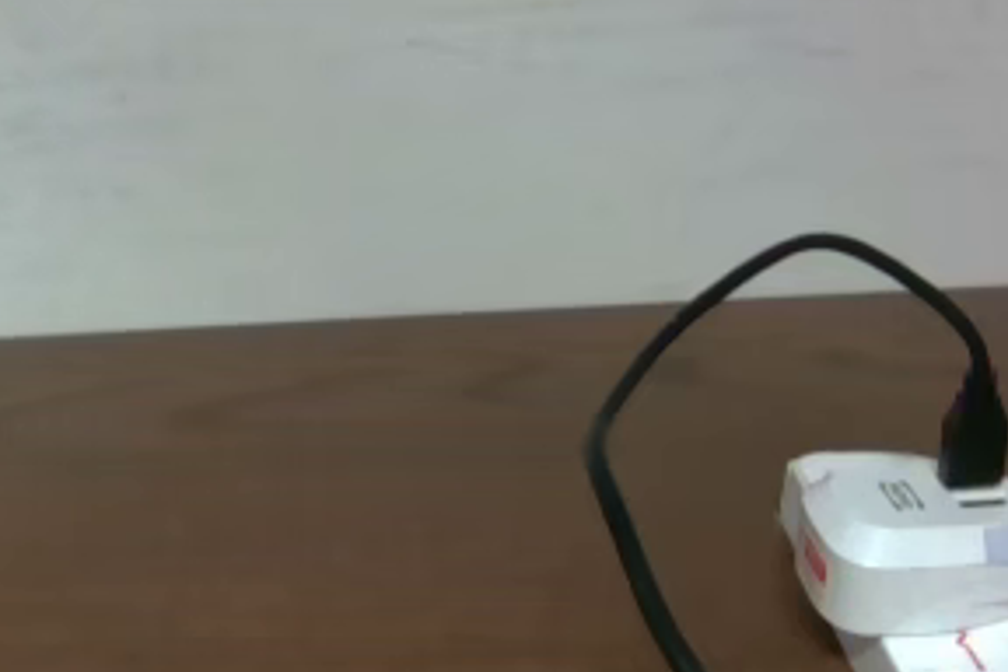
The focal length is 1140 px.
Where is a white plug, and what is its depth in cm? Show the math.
Position in the image: (922, 558)
Edges: (925, 460), (925, 631)
Size in pixels = 631 - 460 = 171 px
Actual size ~ 5.1 cm
Distance = focal length * actual size / size in pixels = 1140 * 5.1 / 171 = 34.0 cm
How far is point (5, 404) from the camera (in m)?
0.562
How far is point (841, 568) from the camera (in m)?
0.323
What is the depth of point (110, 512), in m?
0.465
